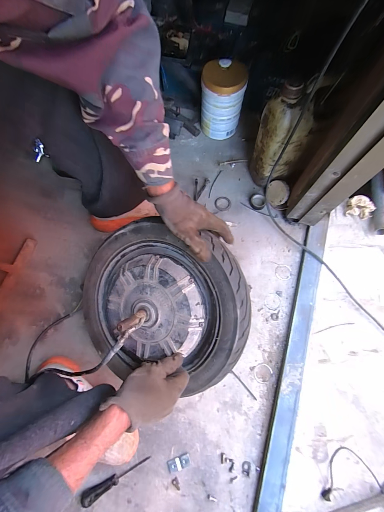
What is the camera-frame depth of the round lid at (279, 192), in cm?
64.4
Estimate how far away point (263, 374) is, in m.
0.540
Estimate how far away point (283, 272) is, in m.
0.609
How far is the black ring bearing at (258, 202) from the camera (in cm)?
66.9
